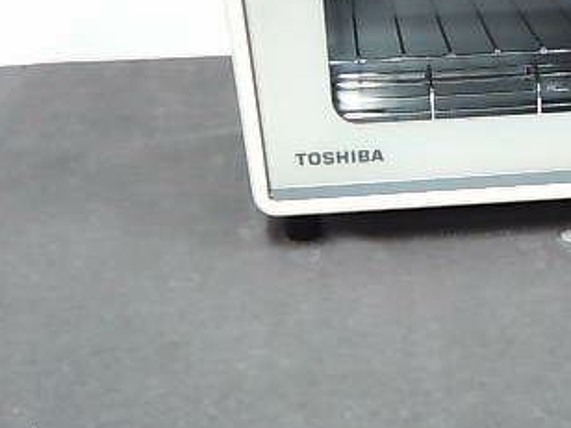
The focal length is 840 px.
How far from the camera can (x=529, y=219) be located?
0.44 metres

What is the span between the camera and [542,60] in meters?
0.38

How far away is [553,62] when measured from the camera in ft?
1.24

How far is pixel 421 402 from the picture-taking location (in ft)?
1.03

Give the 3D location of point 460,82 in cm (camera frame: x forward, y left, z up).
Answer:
(38.4, -7.9, 6.0)

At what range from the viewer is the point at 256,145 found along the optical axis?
40.1 centimetres

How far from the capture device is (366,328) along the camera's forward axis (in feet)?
1.20

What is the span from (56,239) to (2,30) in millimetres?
327

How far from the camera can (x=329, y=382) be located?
13.15 inches

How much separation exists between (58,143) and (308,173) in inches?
9.61

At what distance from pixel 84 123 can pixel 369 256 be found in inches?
11.06

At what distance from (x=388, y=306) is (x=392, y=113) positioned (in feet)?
0.29

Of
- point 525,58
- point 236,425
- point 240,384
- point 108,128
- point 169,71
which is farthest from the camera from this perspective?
point 169,71

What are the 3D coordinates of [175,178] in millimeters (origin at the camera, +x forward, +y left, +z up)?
(522, 65, 20)

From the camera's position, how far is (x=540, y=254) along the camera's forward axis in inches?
15.93

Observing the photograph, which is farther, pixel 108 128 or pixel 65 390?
pixel 108 128

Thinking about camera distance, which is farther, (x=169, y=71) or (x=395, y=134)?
(x=169, y=71)

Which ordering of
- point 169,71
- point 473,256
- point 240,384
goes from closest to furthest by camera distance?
1. point 240,384
2. point 473,256
3. point 169,71

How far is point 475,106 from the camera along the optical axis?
1.272 ft

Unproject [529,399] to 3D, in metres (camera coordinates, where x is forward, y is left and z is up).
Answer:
(0.310, -0.093, -0.071)

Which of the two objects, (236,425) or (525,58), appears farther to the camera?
(525,58)

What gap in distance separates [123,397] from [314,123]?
0.15 m

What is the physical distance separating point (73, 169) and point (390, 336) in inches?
10.63
